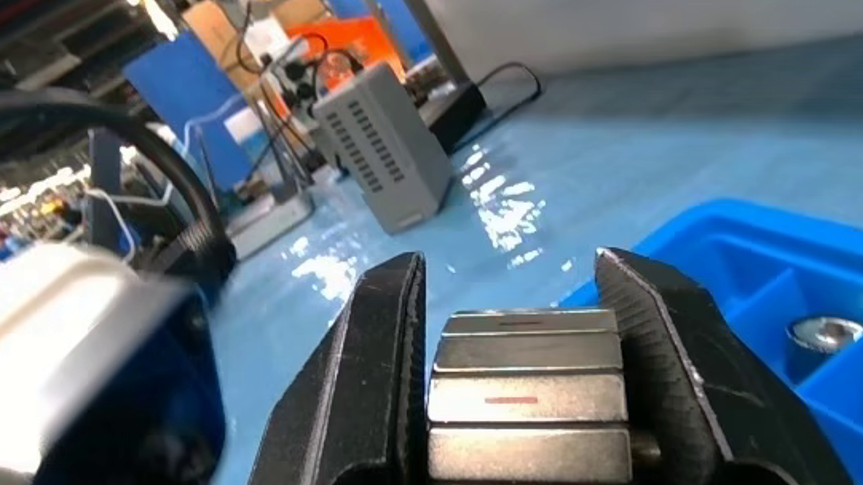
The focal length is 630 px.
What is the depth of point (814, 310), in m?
0.266
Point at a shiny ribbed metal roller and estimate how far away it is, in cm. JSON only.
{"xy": [531, 460], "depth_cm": 6.9}
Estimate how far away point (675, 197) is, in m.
0.464
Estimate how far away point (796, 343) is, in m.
0.245
